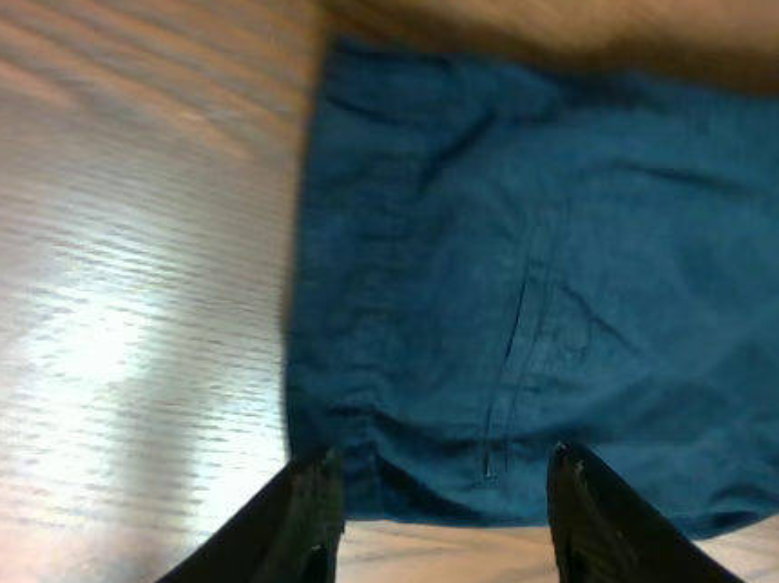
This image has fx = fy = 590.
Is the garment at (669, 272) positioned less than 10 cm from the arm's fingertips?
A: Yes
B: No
B
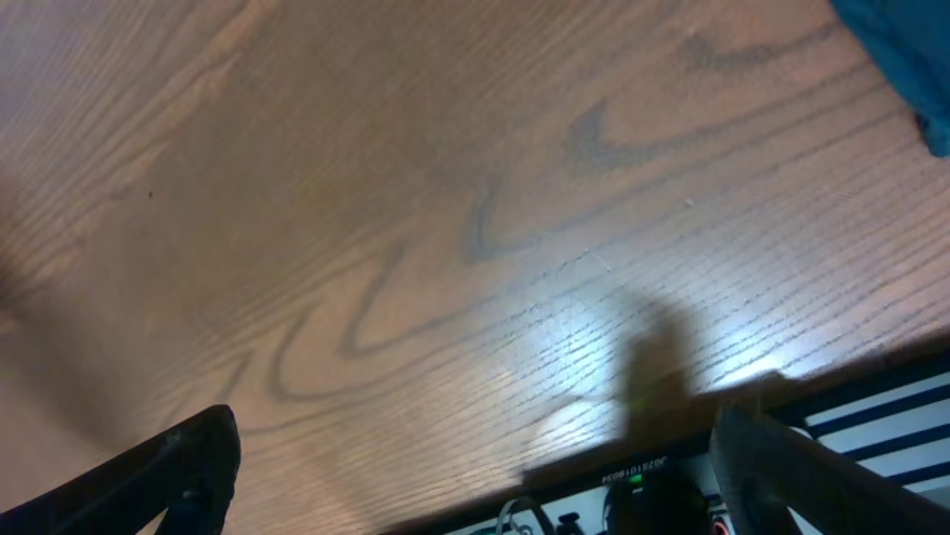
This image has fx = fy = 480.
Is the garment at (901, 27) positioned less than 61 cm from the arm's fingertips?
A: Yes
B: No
A
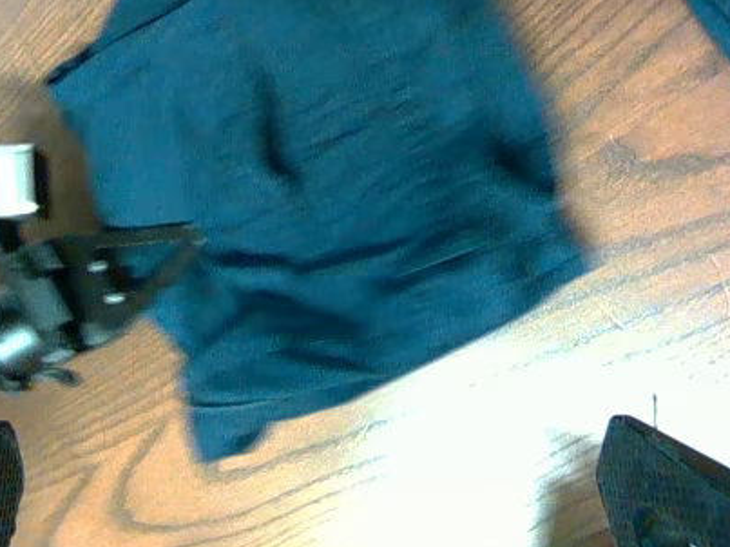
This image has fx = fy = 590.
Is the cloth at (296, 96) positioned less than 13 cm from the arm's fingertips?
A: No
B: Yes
A
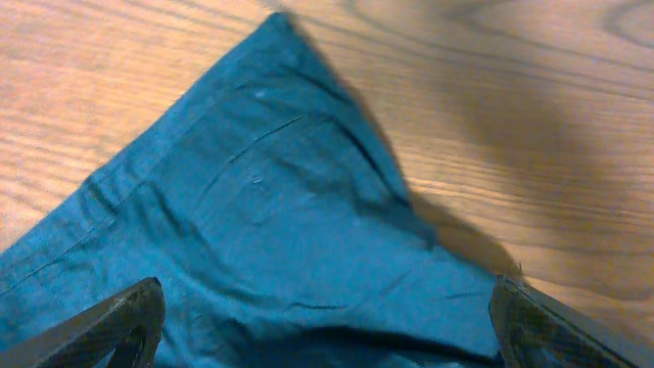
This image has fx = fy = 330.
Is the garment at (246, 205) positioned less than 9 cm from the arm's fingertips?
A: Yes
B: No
B
